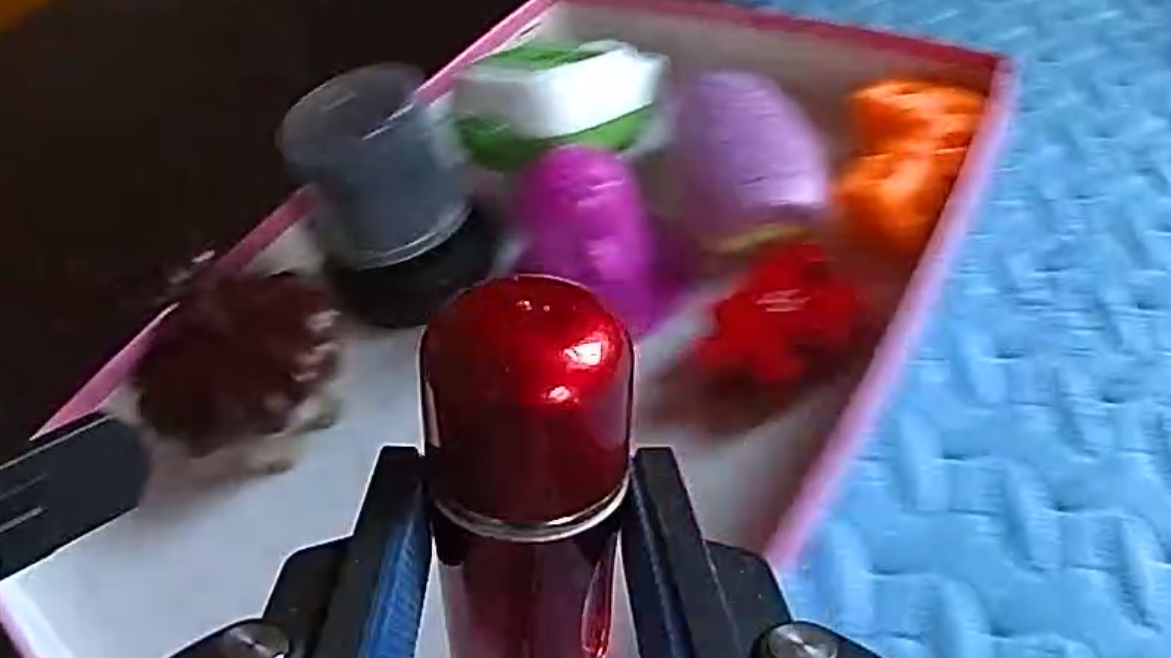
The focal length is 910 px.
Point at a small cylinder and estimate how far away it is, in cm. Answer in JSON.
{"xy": [523, 370], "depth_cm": 10.0}
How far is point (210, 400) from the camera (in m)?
0.221
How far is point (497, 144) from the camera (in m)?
0.266
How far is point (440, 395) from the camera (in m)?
0.105
